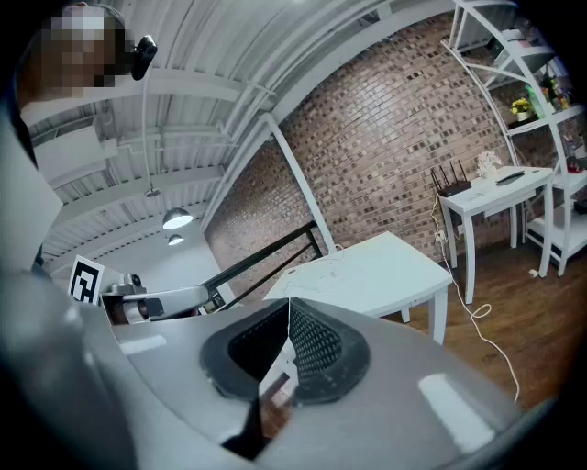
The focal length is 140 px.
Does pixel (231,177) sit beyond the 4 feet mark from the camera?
yes
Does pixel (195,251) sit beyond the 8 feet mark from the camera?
yes
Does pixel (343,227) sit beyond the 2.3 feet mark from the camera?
yes
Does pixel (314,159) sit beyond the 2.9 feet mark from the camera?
yes
